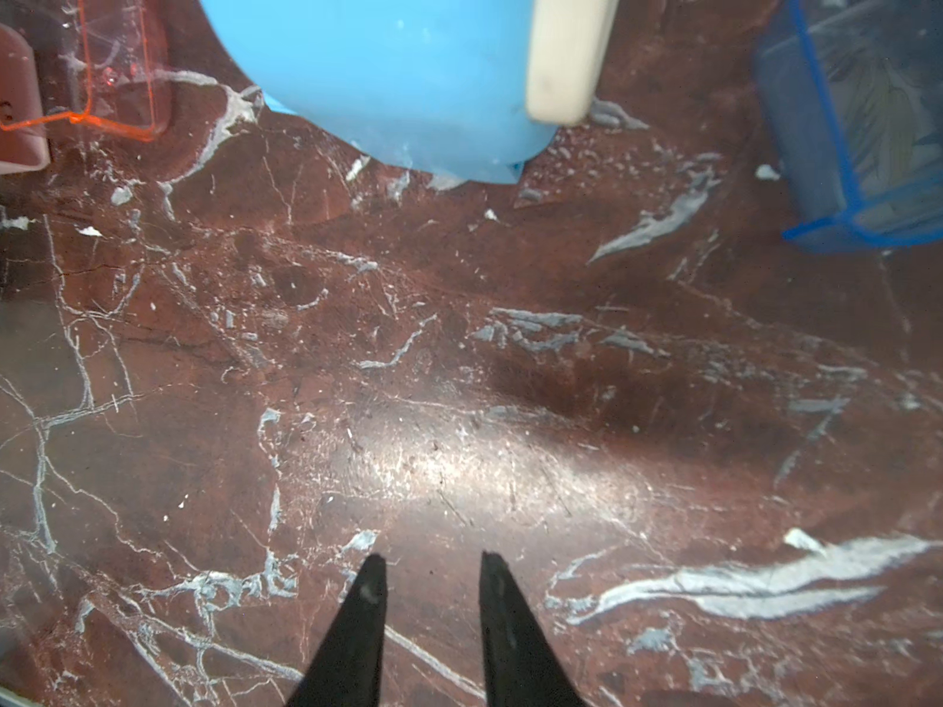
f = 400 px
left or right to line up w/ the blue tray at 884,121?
right

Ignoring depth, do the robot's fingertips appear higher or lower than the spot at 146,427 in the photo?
lower

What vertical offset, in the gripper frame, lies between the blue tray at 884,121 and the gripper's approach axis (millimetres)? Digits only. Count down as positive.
-91

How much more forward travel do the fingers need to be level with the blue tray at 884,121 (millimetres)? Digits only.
49

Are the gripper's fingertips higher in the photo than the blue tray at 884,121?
no

